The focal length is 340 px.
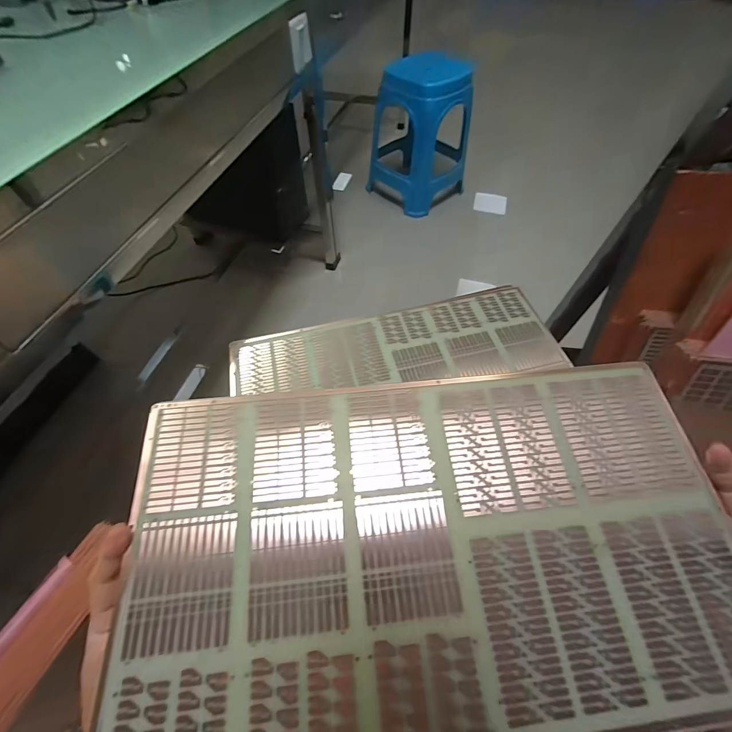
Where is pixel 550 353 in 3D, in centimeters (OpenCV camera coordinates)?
(25.8, -1.8, 48.0)

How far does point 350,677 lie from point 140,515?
0.185m

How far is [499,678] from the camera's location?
8.66 inches

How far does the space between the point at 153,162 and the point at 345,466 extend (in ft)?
1.989

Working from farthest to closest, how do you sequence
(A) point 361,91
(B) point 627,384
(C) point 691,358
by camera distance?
(A) point 361,91 → (C) point 691,358 → (B) point 627,384

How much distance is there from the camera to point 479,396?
31.1cm

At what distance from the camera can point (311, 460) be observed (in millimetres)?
280

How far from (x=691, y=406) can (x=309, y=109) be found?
1076 mm

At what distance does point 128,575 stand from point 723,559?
1.416 feet

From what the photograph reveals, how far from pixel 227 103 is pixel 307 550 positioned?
2.434ft

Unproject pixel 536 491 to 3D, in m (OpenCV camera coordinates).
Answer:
(0.136, 0.100, 0.273)

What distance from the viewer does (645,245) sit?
20.15 inches

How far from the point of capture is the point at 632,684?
221mm

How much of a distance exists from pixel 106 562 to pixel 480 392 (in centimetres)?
31.7

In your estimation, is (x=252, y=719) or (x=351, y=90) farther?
(x=351, y=90)

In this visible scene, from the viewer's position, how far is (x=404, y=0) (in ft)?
5.063

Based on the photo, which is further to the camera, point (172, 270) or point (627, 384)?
point (172, 270)

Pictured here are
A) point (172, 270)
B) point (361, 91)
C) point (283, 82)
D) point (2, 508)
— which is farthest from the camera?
point (361, 91)

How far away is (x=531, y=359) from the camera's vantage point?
0.471 meters

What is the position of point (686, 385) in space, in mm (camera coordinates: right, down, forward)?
(458, 28, 490)

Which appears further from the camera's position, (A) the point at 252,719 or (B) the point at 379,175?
(B) the point at 379,175

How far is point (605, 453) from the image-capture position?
0.288 m

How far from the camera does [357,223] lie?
2115mm
